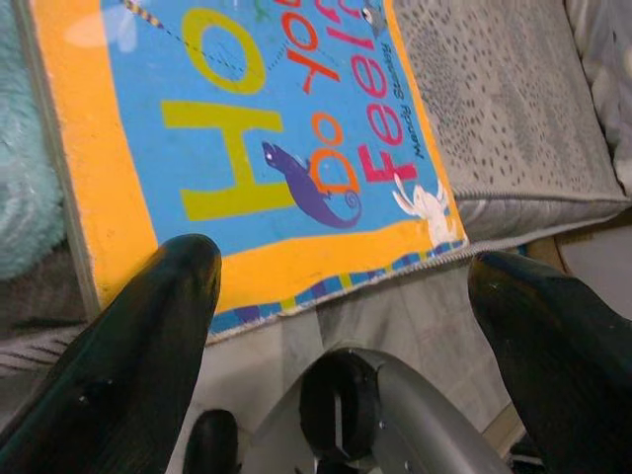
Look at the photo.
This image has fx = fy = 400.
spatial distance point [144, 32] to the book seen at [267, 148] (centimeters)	5
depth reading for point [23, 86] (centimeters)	10
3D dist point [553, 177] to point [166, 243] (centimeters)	51
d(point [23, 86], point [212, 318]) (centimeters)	7
